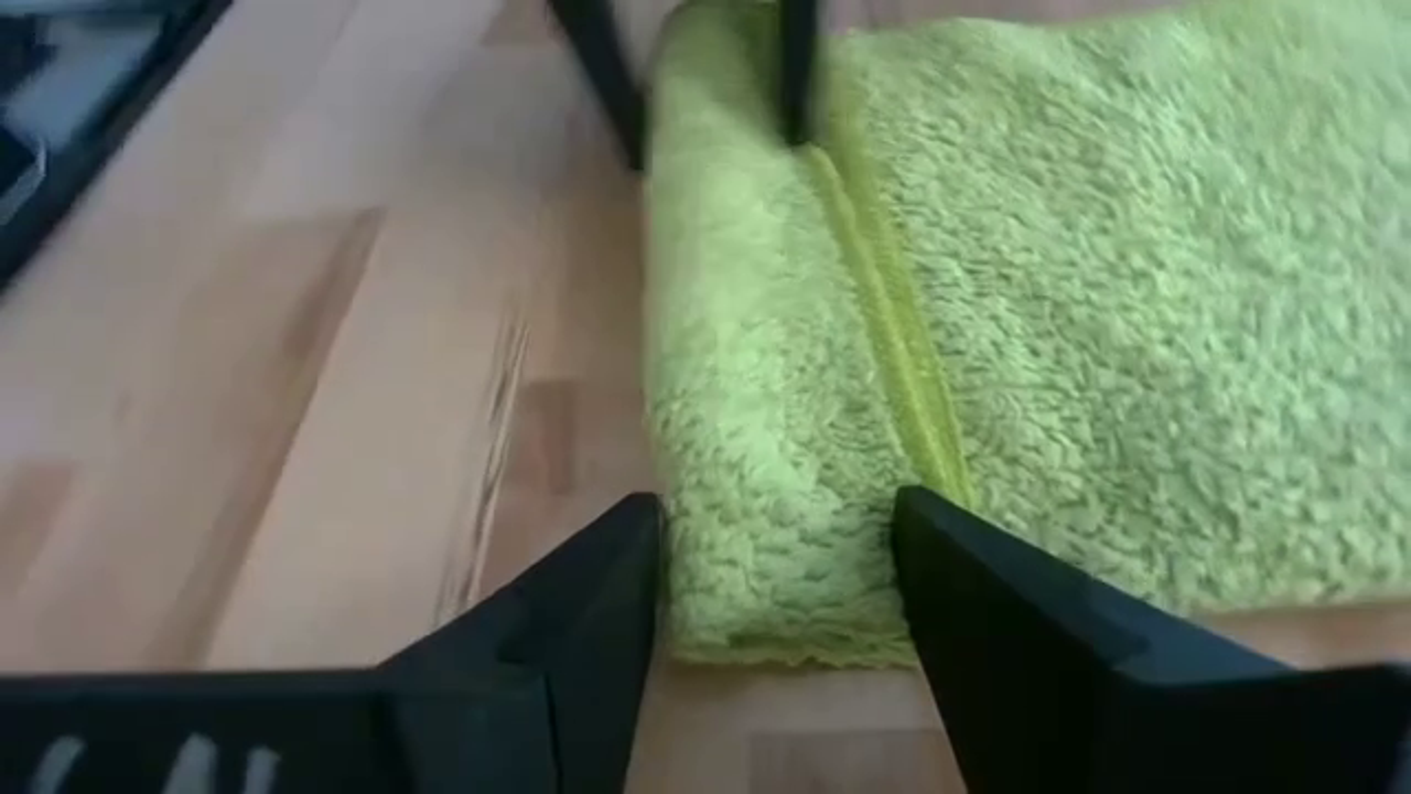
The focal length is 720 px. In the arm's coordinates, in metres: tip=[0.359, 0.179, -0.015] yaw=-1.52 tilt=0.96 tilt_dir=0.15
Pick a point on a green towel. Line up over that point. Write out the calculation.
Green towel: at (1041, 301)
Spot straight below the gripper: (784, 520)
Gap right in the picture ≈ 0.048 m
Gap up in the picture ≈ 0.041 m
Picture right, in the arm's axes = (cos(yaw), sin(yaw)) = (cos(-1.52), sin(-1.52)) = (0.051, -0.999)
Picture up, in the arm's axes = (-sin(yaw), cos(yaw)) = (0.999, 0.051)
Move = gap right * picture right + gap up * picture up = 0.048 * (0.051, -0.999) + 0.041 * (0.999, 0.051) = (0.043, -0.046) m
Target = tip + move = (0.359, 0.179) + (0.043, -0.046) = (0.402, 0.133) m
Distance to move = sqrt(0.043^2 + (-0.046)^2) = 0.063 m
Lined up to begin with (within 0.02 m)? 0.063 >= 0.02, so no
